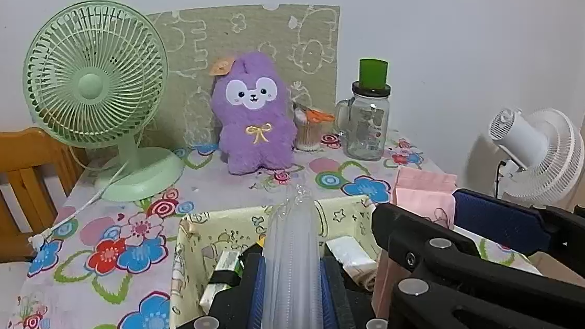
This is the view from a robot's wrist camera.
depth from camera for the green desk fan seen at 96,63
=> The camera sees the green desk fan seen at 96,63 at a depth of 338mm.
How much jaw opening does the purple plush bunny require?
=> The purple plush bunny has a width of 119mm.
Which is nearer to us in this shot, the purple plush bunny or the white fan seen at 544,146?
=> The nearer to the camera, of the purple plush bunny and the white fan seen at 544,146, is the purple plush bunny.
